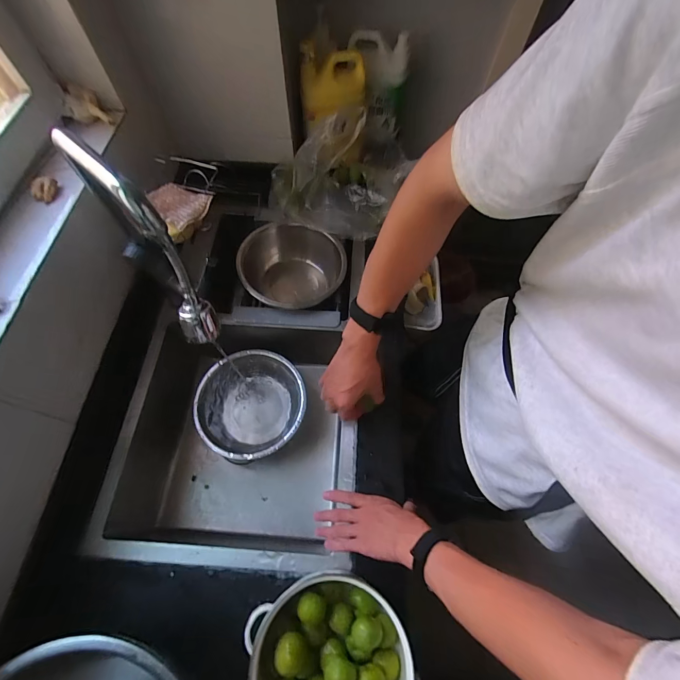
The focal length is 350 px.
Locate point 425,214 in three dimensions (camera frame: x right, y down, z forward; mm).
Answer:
(91, -134, 367)

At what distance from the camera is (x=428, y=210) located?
0.365 metres

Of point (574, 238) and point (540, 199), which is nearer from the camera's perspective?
point (540, 199)

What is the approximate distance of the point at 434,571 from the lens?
15.08 inches

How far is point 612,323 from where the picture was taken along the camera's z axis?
0.277m

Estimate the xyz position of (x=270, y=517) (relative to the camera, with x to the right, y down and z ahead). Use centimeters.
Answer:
(-14.5, 37.3, 72.3)

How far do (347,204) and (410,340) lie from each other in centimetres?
32.9

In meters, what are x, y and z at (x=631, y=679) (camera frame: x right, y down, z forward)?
(0.193, 0.224, 0.228)

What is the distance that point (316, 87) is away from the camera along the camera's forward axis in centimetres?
75.3

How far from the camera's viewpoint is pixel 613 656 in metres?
0.249

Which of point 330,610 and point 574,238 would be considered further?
point 330,610

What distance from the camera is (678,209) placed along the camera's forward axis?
185mm

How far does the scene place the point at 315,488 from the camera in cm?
76.6

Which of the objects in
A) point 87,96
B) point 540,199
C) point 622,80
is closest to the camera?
point 622,80

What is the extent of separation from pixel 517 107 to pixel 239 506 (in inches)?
31.04

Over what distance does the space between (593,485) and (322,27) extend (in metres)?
0.983

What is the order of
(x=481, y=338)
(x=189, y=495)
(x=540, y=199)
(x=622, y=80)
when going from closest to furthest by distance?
1. (x=622, y=80)
2. (x=540, y=199)
3. (x=481, y=338)
4. (x=189, y=495)

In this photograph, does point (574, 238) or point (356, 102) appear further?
point (356, 102)

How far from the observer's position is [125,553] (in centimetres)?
53.0

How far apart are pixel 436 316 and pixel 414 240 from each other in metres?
0.456

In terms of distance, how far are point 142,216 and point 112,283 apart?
394 mm

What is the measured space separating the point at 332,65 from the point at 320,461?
86.7 centimetres

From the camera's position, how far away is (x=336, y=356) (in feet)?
1.736
